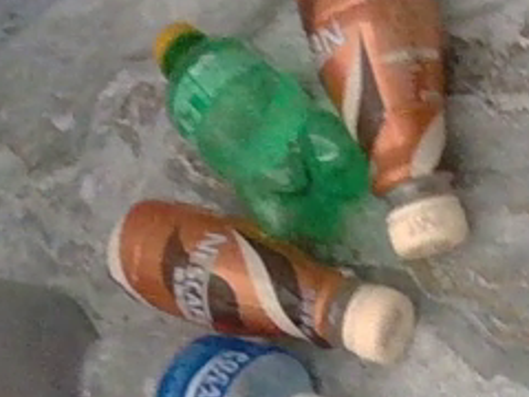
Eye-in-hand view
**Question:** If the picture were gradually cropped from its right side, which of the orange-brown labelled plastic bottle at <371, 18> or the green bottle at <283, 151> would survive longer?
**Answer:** the green bottle

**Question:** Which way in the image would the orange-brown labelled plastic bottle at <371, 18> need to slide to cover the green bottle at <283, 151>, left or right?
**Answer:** left

